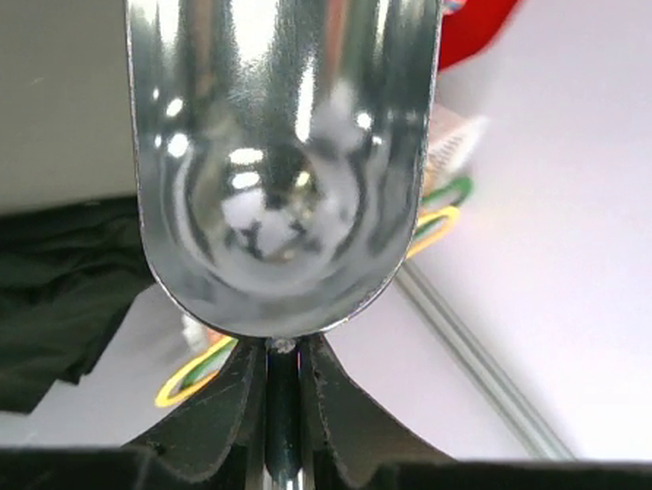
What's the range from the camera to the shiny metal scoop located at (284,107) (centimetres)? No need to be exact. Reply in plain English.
The photo places the shiny metal scoop located at (284,107) at a depth of 11 cm.
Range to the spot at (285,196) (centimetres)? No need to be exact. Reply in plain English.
In this image, the depth of the spot at (285,196) is roughly 12 cm.
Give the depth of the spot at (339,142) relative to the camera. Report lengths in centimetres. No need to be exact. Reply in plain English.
The spot at (339,142) appears at a camera distance of 12 cm.
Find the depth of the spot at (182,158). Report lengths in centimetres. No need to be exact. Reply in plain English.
The depth of the spot at (182,158) is 11 cm.
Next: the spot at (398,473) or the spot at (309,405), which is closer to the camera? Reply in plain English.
Between the spot at (309,405) and the spot at (398,473), the nearer to the camera turns out to be the spot at (398,473).
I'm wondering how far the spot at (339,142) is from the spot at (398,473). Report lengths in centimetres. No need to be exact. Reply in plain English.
A string stretched from the spot at (398,473) to the spot at (339,142) would measure 9 cm.
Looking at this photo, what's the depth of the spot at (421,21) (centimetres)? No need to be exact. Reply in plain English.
Looking through the camera, the spot at (421,21) is about 11 cm away.
